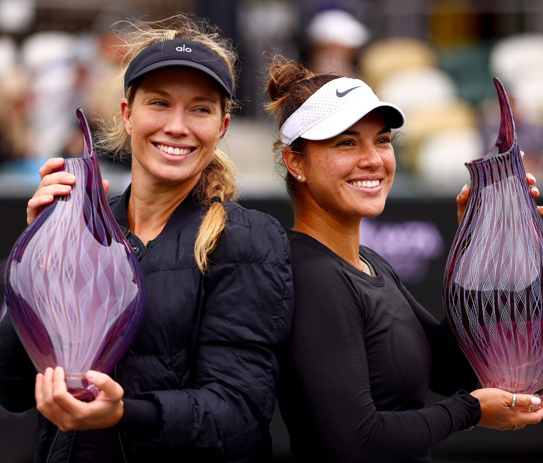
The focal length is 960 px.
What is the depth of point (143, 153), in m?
1.494
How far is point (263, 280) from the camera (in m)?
1.439
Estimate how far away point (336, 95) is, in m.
1.573
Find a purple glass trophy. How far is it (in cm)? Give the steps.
Position in the image: (76, 281)
Opposite edges: (76, 396), (78, 109)
Size in the image = sqrt((78 - 76)**2 + (396 - 109)**2) = 287 px
True size ~ 40.0 cm
Distance = focal length * true size / size in the image = 960 * 40.0 / 287 = 133.8 cm
